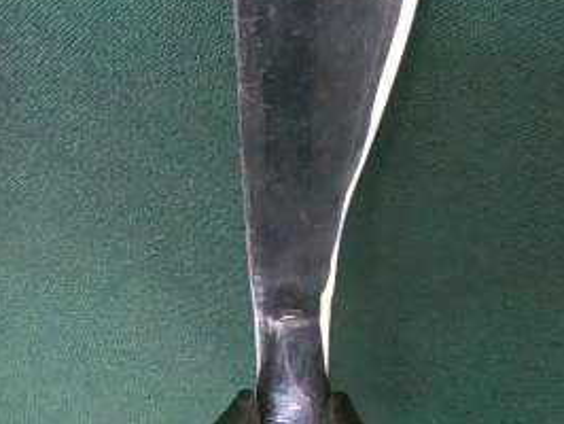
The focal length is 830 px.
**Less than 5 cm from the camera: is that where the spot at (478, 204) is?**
Nope

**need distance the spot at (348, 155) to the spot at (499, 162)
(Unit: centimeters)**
2.3 cm or so.

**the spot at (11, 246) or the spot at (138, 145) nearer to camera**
It looks like the spot at (138, 145) is nearer.

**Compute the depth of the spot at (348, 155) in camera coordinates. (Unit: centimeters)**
Depth: 11.2 cm.

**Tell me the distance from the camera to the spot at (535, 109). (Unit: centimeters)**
About 11.3 cm from the camera.

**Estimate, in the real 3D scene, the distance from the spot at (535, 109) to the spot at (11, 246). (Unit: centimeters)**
9.9 cm

